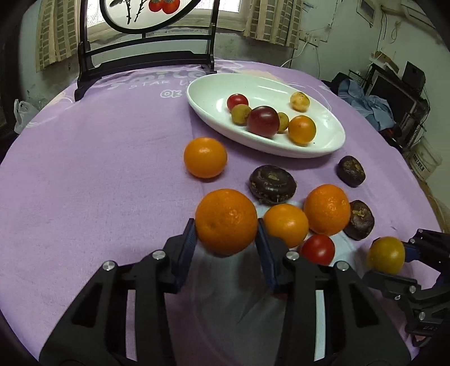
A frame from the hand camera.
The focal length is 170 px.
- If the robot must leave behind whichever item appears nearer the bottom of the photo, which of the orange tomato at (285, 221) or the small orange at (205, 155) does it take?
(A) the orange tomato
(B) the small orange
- (B) the small orange
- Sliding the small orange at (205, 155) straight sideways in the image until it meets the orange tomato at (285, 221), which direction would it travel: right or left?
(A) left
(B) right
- (B) right
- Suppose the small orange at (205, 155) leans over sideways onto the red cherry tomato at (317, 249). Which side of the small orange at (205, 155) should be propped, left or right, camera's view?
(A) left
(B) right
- (B) right
